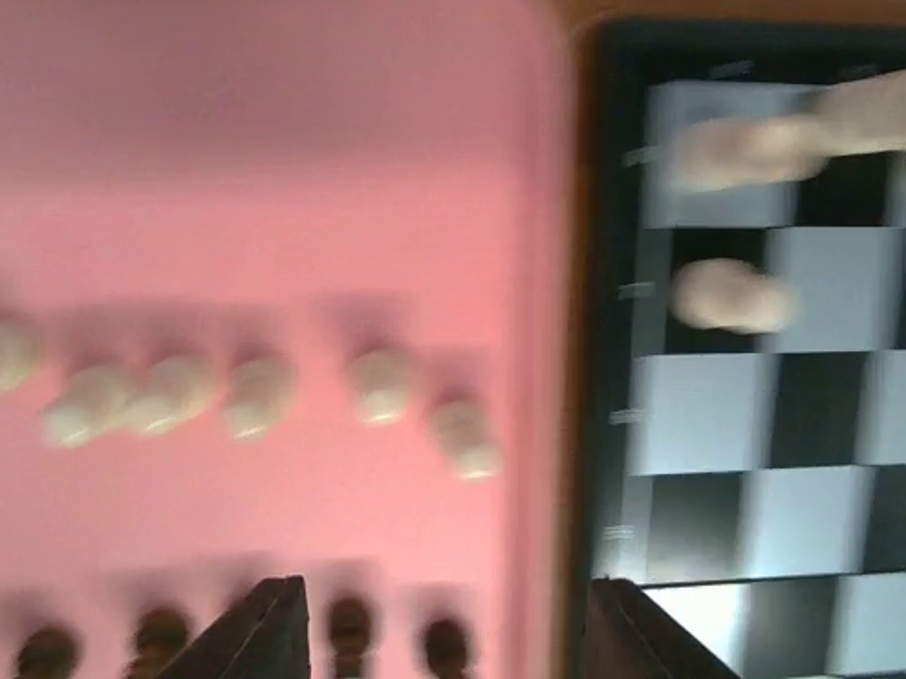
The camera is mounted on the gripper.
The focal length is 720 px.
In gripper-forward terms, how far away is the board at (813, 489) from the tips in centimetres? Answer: 8.8
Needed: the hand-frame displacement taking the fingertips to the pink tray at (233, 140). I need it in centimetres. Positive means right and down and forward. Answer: -5.1, -4.9, 10.2
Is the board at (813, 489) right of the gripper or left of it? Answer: right
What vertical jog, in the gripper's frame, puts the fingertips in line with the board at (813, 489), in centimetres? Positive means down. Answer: 4.0
